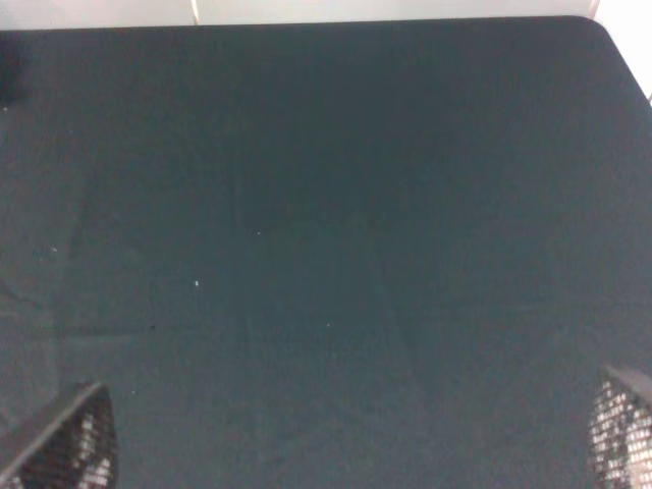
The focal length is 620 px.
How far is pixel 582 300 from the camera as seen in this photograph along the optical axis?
0.431 metres

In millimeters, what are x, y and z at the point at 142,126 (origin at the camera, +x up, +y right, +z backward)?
(102, -161, -540)

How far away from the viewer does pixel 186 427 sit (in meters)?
0.371

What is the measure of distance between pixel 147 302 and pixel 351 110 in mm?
252

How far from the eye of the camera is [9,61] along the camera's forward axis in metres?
0.594

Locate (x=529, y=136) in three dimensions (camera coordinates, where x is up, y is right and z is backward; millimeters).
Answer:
(94, 173, -538)

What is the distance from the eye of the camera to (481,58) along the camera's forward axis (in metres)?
0.609

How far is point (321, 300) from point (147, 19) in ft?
1.222

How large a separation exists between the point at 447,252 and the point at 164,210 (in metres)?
0.218

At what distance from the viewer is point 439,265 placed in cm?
44.9

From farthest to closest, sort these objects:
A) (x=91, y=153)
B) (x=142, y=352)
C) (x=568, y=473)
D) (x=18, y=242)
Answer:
(x=91, y=153)
(x=18, y=242)
(x=142, y=352)
(x=568, y=473)

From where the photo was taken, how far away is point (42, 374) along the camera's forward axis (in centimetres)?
39.3

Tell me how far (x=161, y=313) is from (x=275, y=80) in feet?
0.867

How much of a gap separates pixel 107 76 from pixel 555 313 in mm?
442

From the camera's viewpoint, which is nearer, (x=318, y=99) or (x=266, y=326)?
(x=266, y=326)

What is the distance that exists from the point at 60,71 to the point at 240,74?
168 mm

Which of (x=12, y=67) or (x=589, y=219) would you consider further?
(x=12, y=67)

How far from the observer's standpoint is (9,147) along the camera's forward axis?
521 millimetres

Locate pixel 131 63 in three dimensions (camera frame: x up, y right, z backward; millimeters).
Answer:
(173, -186, -595)

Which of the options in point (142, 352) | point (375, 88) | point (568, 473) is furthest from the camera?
point (375, 88)

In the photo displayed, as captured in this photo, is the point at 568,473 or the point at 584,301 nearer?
the point at 568,473

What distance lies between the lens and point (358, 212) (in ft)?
1.577

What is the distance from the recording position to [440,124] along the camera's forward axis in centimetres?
54.6
